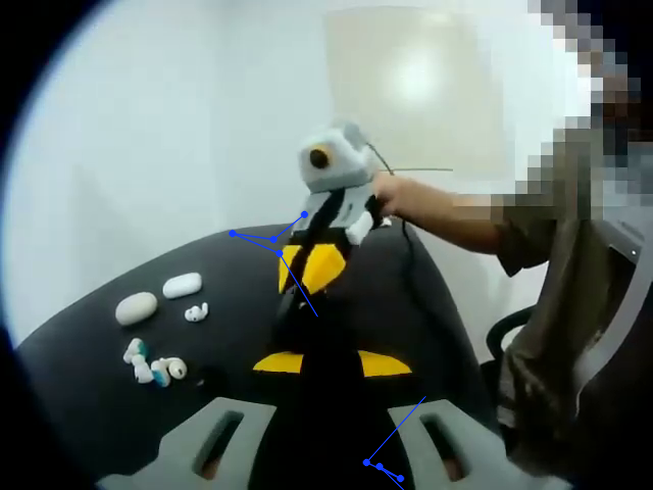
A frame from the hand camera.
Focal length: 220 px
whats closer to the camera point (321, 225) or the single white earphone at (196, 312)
The single white earphone at (196, 312)
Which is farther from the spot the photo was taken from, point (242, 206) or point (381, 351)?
Point (242, 206)
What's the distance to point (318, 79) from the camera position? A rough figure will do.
581 mm
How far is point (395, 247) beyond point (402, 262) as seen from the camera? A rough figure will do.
71 mm
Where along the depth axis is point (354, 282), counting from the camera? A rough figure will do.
241 mm
